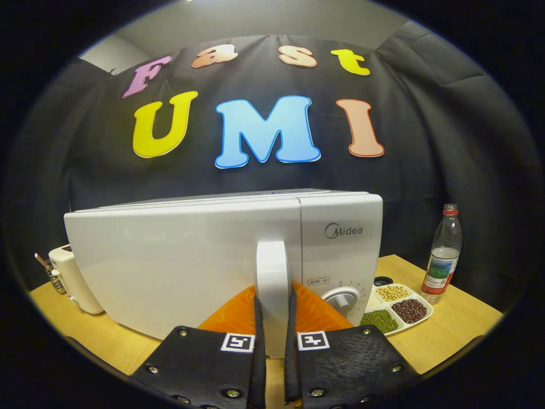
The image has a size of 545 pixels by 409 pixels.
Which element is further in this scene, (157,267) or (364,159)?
(364,159)

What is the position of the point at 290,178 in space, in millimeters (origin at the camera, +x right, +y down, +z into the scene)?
(55, -91, 564)

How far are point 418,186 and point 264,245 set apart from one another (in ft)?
2.36

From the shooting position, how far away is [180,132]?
56.8 cm

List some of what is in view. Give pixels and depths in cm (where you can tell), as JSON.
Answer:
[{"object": "control dial", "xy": [343, 298], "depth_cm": 12.3}, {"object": "small white appliance", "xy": [71, 278]}, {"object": "vertical door handle", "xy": [272, 272], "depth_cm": 10.7}, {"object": "water bottle", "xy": [441, 255]}, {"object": "control panel", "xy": [341, 250], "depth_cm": 12.3}, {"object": "wooden table", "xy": [452, 335]}]

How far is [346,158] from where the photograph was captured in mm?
567

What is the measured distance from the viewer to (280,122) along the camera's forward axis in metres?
0.56

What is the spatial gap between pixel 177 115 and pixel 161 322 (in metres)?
0.73

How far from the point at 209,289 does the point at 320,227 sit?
0.335 feet

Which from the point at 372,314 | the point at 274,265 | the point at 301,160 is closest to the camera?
the point at 274,265

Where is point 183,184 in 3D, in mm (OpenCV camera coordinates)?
(-298, -77, 568)

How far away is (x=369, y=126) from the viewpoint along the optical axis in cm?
57.5

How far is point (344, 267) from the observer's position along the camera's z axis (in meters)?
0.12

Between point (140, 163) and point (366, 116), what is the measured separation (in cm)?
88.6

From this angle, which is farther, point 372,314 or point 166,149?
point 166,149

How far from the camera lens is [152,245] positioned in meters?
0.12

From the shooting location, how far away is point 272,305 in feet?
0.34

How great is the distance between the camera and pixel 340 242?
12.2 centimetres
